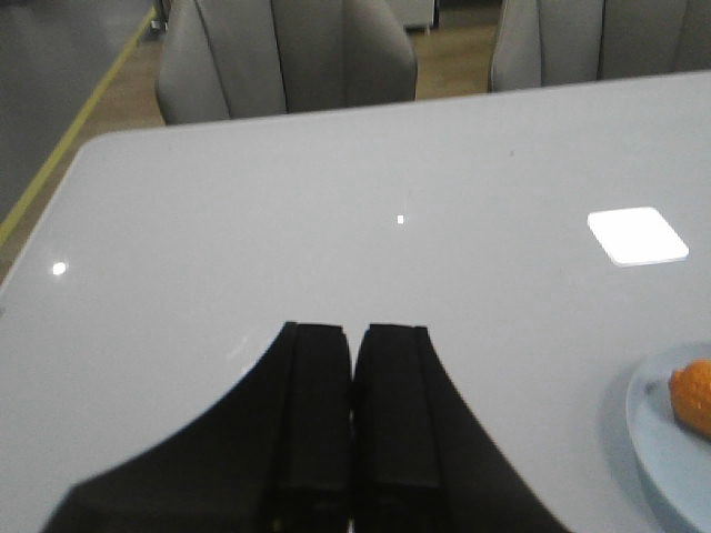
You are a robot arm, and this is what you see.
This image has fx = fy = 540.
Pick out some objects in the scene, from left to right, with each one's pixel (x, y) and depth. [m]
1. gray chair: [221, 59]; 1.029 m
2. gray chair: [540, 42]; 0.993 m
3. light blue plate: [676, 460]; 0.391 m

